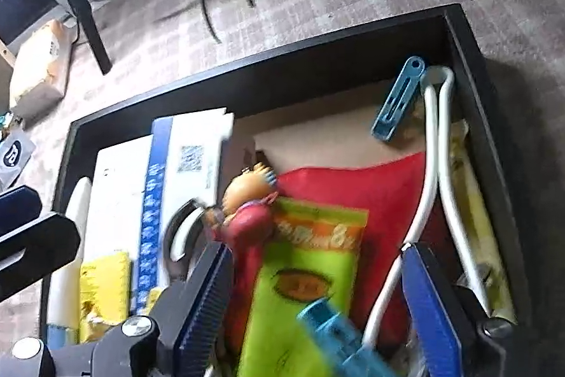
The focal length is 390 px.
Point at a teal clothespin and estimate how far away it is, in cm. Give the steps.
Position in the image: (401, 100)
Edge pixels: (378, 139), (420, 58)
Size in pixels = sqrt((420 - 378)^2 + (139 - 58)^2) = 91 px
Real size: about 5.8 cm
Distance from the camera = focal length * real size / size in pixels = 390 * 5.8 / 91 = 24.9 cm
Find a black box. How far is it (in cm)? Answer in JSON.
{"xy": [264, 65], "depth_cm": 25.3}
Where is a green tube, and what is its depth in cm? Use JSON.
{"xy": [289, 345], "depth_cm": 15.2}
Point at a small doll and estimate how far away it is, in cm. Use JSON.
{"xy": [245, 202], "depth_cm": 18.3}
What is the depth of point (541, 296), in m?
0.14
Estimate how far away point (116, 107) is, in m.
0.28
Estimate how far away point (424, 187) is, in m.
0.19
